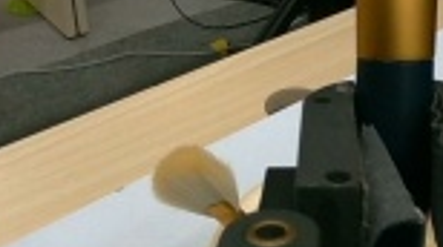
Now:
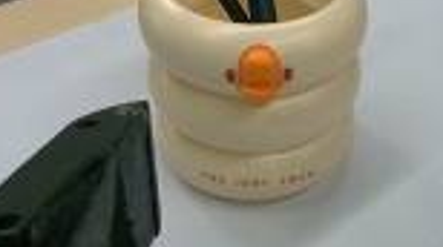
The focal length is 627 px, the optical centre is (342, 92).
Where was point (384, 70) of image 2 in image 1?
out of view
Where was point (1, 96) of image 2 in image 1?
out of view
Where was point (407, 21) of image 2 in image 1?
out of view
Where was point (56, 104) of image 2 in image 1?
out of view
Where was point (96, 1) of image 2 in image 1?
[110, 146]
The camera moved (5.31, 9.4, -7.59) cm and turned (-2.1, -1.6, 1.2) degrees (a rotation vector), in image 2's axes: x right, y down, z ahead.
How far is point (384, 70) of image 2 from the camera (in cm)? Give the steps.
Same point in image 1: out of view, so can't triangulate
Estimated depth: about 41.0 cm
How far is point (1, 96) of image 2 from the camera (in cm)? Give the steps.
Same point in image 1: out of view, so can't triangulate
Estimated depth: about 35.9 cm
